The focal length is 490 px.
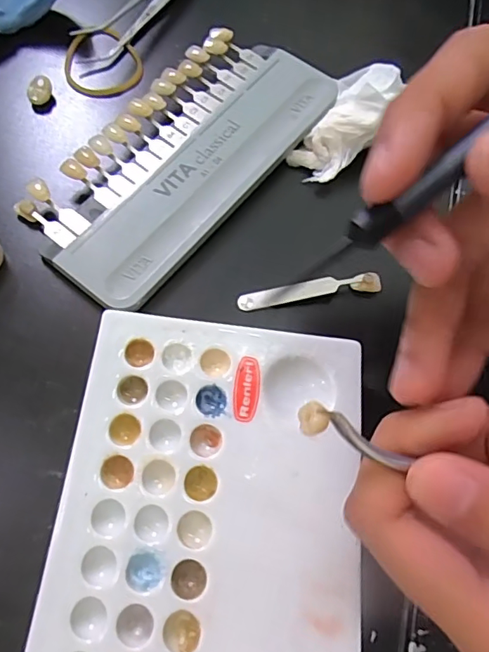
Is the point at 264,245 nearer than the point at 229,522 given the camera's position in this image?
No

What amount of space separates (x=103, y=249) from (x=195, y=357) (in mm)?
60

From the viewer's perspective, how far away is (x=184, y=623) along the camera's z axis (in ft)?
0.465

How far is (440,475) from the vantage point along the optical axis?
11.9 cm

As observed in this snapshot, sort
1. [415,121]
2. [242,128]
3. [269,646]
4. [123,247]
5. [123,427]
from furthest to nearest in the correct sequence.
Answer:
[242,128] → [123,247] → [123,427] → [269,646] → [415,121]

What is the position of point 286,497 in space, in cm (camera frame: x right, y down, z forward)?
(1.3, 5.4, 15.6)

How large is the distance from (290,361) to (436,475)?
0.067 metres

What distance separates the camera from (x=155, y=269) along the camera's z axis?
0.190 metres

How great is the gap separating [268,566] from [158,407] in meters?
0.060

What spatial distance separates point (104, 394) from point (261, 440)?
0.055m

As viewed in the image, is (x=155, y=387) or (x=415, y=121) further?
(x=155, y=387)

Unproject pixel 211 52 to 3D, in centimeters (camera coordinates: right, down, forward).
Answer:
(-1.6, -12.8, 23.3)

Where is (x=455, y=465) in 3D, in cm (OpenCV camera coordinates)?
(4.9, 3.3, 11.9)

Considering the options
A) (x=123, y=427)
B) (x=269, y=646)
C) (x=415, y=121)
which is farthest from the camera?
(x=123, y=427)

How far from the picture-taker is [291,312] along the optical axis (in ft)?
0.638

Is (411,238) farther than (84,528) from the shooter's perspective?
No

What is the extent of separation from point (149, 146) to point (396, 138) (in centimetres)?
13.4

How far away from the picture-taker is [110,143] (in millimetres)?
209

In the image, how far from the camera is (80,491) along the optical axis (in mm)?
147

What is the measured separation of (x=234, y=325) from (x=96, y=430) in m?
0.061

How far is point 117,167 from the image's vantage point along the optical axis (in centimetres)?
20.8

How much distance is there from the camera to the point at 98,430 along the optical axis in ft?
0.514

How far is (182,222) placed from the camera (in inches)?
7.79
